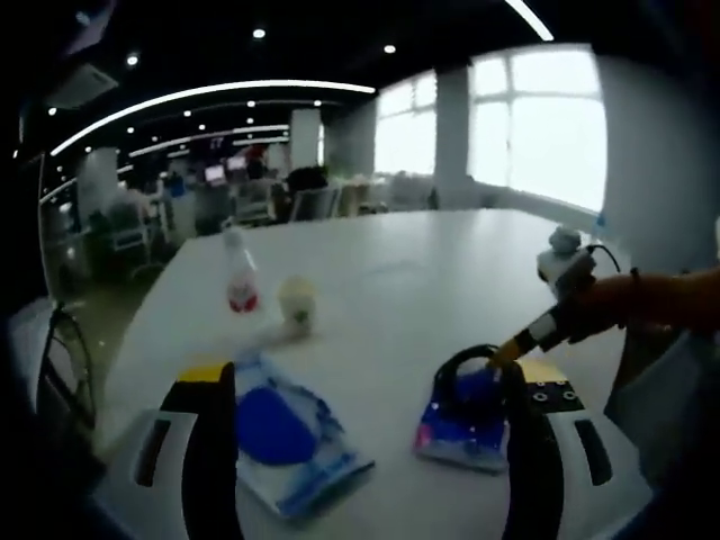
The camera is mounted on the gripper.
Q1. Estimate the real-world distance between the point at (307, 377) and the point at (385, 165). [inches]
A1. approximately 171.3 inches

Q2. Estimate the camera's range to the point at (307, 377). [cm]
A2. approximately 27.2 centimetres

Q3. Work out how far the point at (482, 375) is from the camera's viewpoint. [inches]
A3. approximately 9.2 inches

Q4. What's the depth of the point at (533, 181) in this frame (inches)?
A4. approximately 74.4 inches

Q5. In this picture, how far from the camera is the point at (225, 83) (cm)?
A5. approximately 241.6 centimetres

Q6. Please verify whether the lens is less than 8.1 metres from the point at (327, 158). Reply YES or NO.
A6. YES

